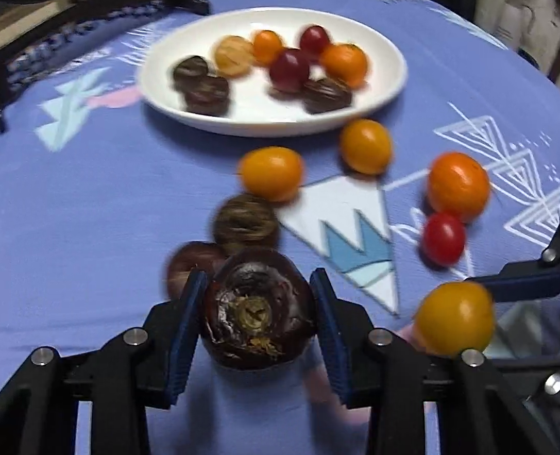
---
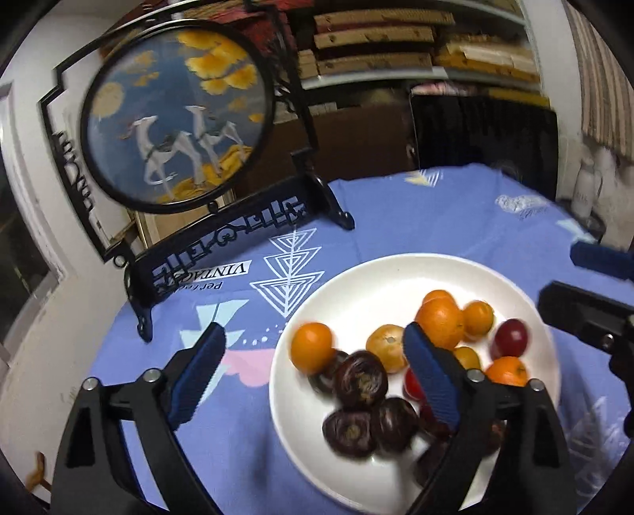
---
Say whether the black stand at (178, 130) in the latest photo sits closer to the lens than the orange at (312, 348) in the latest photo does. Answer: No
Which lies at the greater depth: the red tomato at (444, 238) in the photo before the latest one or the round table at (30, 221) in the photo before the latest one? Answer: The round table
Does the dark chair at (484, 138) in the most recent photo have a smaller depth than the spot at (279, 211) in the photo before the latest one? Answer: No
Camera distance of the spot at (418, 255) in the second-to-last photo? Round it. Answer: Approximately 0.18 m
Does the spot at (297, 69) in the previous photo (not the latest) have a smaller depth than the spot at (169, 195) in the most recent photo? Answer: Yes
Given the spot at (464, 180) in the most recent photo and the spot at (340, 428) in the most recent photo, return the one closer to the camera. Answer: The spot at (340, 428) in the most recent photo
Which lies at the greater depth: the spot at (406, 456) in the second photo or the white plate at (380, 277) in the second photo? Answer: The white plate at (380, 277) in the second photo
